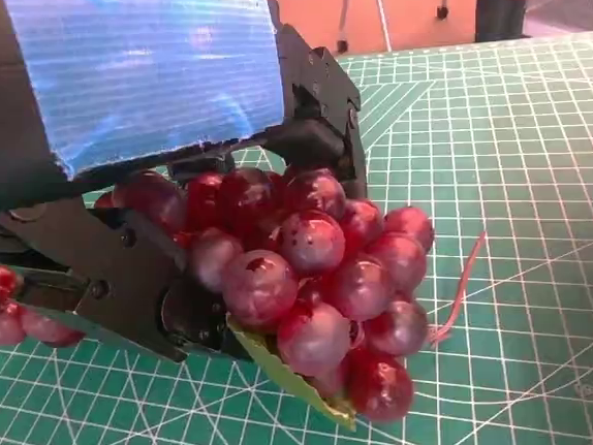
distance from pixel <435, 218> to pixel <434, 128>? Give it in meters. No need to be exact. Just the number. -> 0.06
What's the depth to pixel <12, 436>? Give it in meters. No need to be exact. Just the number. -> 0.14
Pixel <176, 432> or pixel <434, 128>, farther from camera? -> pixel <434, 128>
